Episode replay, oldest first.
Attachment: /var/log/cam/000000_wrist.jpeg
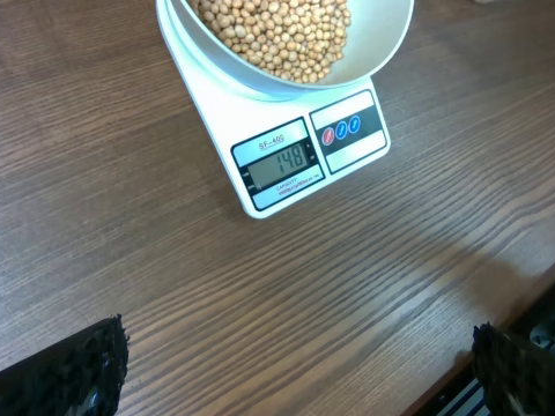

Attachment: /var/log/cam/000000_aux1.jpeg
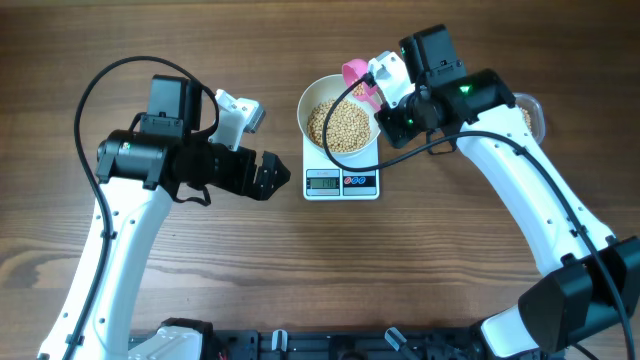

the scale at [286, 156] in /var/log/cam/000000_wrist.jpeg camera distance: 30.2 centimetres
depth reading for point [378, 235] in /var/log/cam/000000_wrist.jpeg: 35.3 centimetres
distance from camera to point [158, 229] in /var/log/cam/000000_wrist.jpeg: 28.7 centimetres
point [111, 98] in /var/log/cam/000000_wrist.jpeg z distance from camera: 27.8 centimetres
